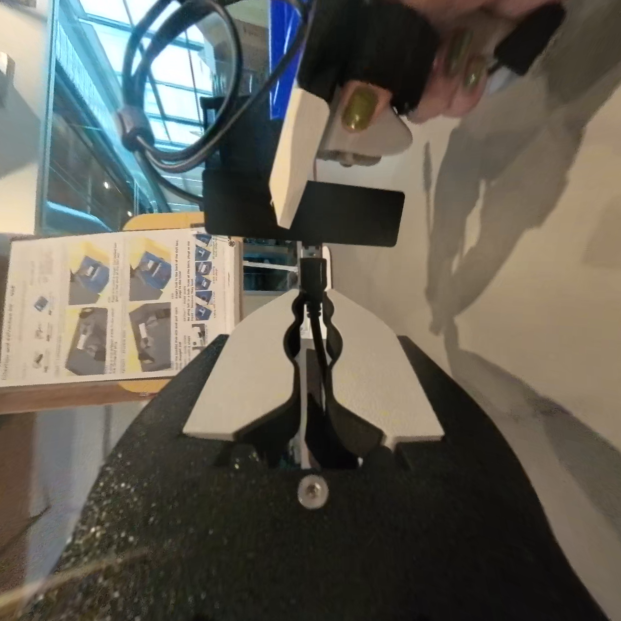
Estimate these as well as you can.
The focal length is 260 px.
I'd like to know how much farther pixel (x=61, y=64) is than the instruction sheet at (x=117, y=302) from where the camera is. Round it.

2.4 m

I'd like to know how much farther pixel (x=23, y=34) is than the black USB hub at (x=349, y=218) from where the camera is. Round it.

2.1 m

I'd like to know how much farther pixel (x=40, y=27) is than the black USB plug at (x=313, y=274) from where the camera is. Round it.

2.2 m

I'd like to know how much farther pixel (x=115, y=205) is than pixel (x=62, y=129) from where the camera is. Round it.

1.1 m

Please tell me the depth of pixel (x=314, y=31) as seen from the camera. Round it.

0.1 m

